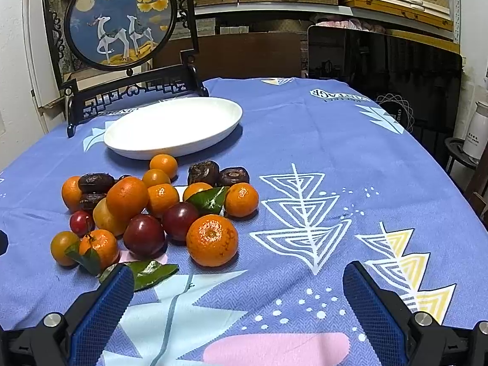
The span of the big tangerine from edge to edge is 45 mm.
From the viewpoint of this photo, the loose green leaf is 217 mm away.
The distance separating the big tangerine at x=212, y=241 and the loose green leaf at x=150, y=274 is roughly 68 mm.
